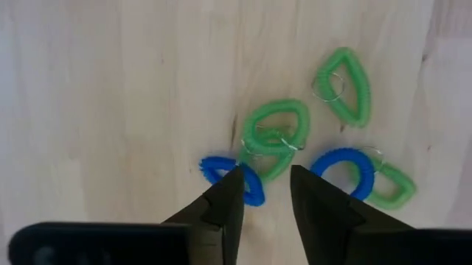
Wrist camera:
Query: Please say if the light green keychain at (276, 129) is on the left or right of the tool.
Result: Right
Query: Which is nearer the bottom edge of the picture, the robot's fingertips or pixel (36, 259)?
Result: Pixel (36, 259)
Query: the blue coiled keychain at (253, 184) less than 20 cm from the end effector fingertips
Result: Yes
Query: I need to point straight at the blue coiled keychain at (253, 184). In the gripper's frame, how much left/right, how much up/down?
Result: Right 0.2 cm, down 4.7 cm
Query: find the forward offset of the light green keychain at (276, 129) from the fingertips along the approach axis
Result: 8.5 cm
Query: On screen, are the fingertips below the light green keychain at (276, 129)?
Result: Yes
